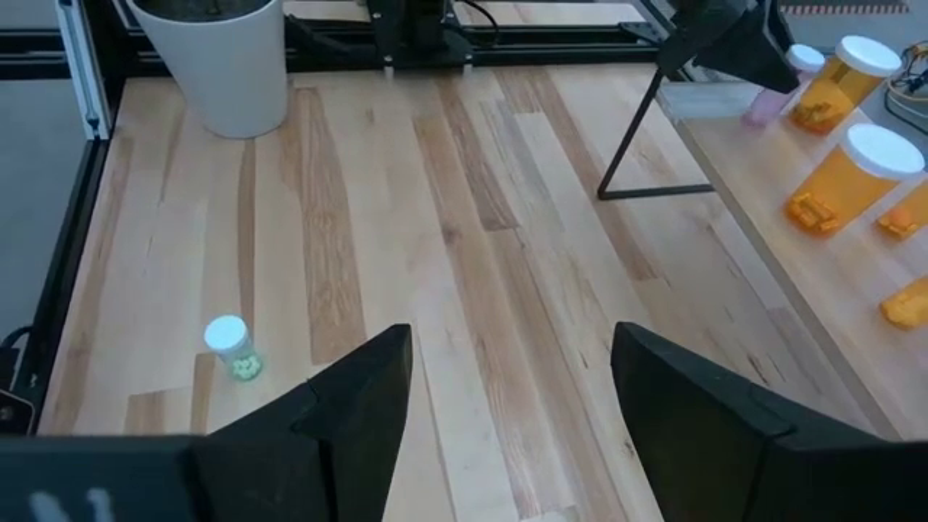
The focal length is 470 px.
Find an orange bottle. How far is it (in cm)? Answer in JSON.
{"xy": [875, 158], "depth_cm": 28.0}
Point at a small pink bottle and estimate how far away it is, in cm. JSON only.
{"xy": [806, 60], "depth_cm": 35.2}
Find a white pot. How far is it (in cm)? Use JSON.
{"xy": [224, 55], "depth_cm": 42.5}
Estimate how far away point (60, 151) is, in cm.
46.8
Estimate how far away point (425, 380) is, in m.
0.383
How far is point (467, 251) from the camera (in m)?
0.465
